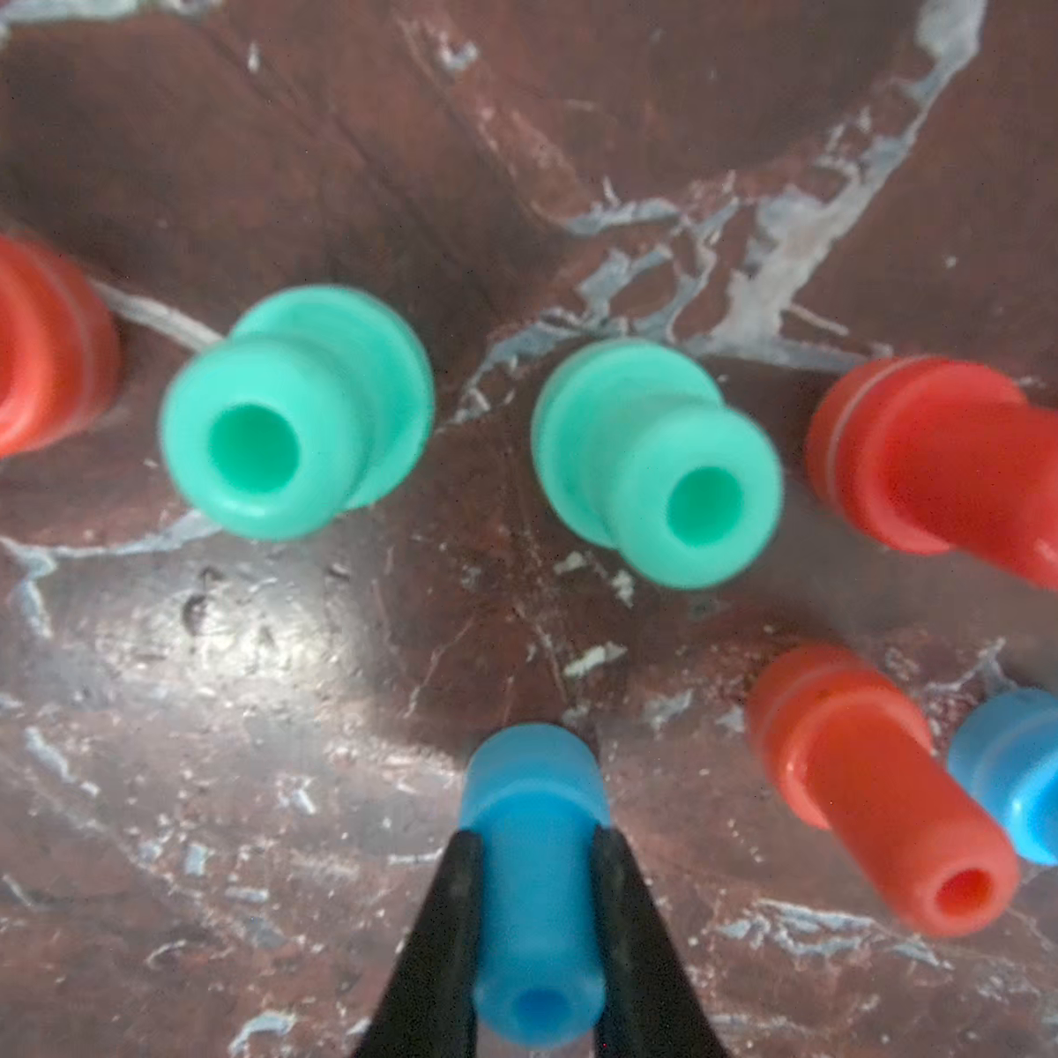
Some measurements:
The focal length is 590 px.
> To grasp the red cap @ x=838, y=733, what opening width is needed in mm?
About 19 millimetres.
